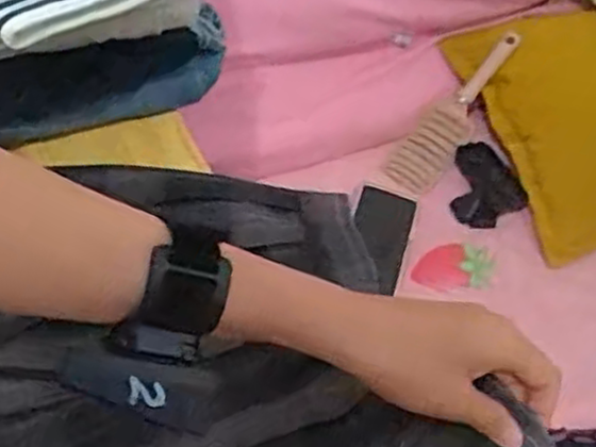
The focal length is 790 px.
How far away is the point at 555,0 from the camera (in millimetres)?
1078

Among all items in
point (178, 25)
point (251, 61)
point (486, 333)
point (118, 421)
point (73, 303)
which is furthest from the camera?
point (251, 61)

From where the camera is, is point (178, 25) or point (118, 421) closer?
point (118, 421)

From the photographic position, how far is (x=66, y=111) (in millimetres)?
611

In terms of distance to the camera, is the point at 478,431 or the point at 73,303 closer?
the point at 73,303

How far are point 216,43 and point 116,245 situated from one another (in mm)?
361

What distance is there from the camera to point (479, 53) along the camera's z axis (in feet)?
3.357

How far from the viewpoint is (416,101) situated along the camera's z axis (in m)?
1.018

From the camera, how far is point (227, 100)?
0.998m

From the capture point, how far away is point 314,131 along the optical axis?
1.021 m

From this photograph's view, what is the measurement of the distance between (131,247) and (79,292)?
0.028m

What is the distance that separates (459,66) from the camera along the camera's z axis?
1.027m

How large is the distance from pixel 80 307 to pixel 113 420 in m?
0.148

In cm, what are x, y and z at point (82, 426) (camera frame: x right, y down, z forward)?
(-12.3, 11.6, 44.4)

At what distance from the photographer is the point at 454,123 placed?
1026 millimetres

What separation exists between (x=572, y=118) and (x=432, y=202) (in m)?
0.215

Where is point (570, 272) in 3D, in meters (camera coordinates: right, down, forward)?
(0.311, 0.057, 0.915)

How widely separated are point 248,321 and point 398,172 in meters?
0.689

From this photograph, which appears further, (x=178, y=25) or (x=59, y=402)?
(x=178, y=25)

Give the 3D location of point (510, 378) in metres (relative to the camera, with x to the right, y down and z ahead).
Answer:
(0.113, 0.082, 0.421)

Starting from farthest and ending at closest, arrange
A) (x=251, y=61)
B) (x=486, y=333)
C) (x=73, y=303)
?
(x=251, y=61) > (x=486, y=333) > (x=73, y=303)

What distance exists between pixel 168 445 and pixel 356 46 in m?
0.677

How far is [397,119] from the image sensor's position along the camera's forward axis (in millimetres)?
1023
